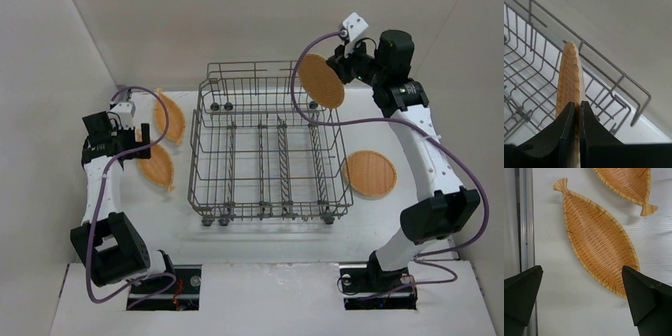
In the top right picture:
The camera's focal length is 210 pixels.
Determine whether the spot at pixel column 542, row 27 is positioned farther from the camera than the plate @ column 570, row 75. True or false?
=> True
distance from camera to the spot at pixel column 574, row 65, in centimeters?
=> 16.3 cm
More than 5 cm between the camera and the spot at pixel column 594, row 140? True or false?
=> True
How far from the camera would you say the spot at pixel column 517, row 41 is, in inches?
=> 22.6 in
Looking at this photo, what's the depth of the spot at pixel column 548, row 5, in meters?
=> 0.564 m
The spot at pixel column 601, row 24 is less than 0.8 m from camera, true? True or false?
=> True
